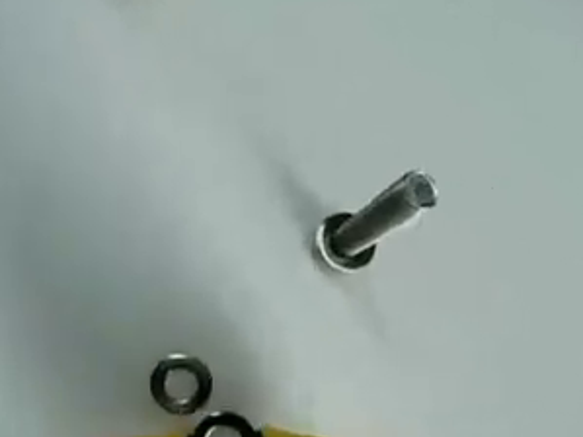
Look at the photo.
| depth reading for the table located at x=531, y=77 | 18.6 cm |
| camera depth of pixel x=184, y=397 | 11.8 cm |
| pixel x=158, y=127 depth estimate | 14.0 cm |
